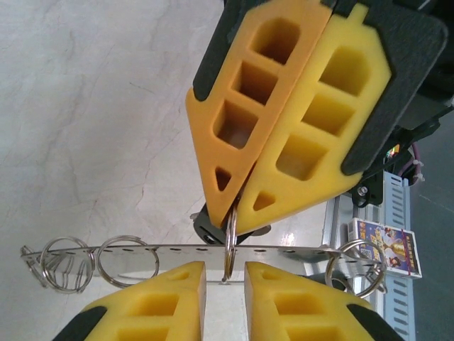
**How far apart are the jaw tips and the box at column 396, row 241?**
35 cm from the fingertips.

